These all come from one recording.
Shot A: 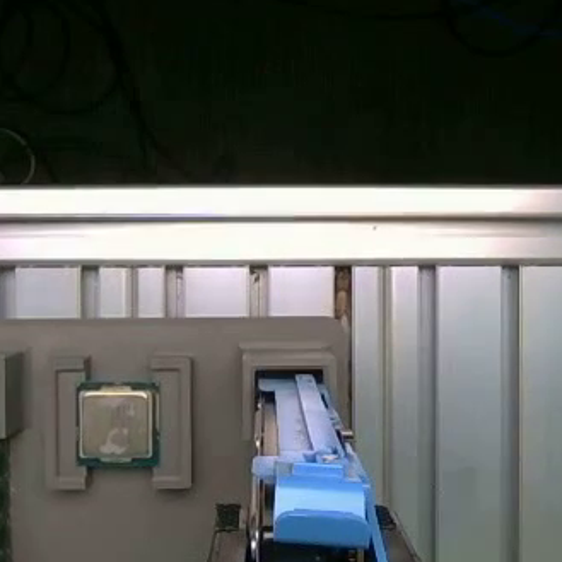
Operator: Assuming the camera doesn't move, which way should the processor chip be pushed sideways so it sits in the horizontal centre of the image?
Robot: right
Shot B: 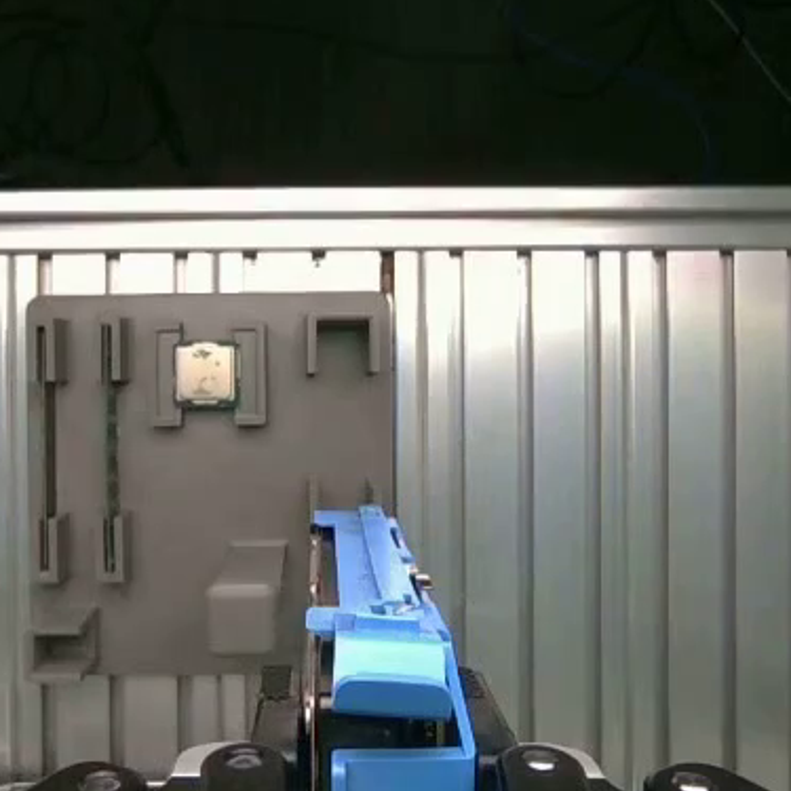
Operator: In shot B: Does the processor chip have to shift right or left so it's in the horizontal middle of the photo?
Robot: right
